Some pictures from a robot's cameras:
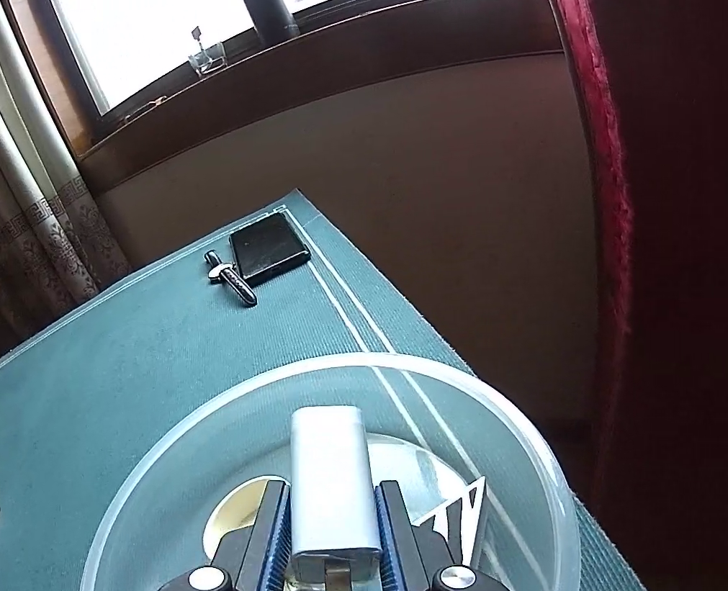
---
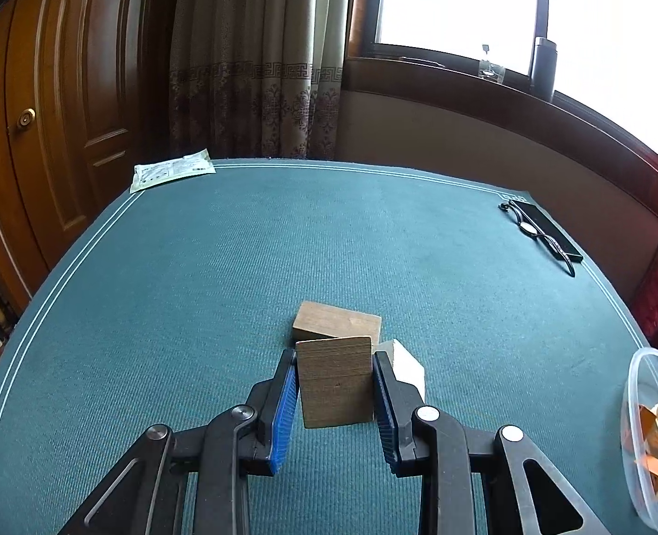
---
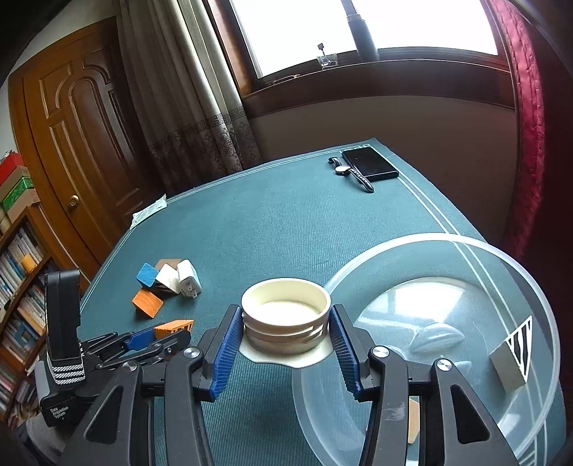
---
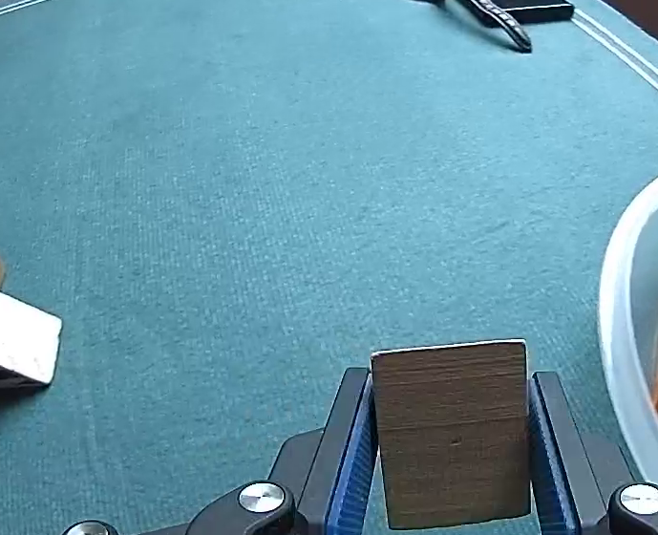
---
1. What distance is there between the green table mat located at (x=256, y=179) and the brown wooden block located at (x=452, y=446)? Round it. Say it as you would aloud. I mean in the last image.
Nineteen centimetres.
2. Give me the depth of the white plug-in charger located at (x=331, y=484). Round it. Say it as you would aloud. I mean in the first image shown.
Ten centimetres.
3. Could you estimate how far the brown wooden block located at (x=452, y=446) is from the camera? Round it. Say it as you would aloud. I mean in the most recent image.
Eleven centimetres.
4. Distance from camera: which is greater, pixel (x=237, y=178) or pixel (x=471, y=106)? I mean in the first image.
Pixel (x=237, y=178).
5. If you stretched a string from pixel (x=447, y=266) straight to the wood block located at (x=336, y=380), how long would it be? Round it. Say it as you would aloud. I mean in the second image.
Twenty-two centimetres.
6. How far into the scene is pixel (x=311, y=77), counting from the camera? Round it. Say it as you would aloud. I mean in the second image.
Sixty-eight centimetres.
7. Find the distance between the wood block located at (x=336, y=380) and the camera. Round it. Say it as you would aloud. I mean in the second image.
Ten centimetres.
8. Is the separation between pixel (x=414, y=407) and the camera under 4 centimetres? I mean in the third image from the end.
Nope.
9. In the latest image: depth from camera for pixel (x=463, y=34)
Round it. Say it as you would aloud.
Thirty-five centimetres.
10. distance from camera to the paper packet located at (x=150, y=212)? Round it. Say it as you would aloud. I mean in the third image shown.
Sixty centimetres.
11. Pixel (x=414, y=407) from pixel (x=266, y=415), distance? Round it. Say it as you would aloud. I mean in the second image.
Five centimetres.
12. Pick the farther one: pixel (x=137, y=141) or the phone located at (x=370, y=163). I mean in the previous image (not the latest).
Pixel (x=137, y=141).
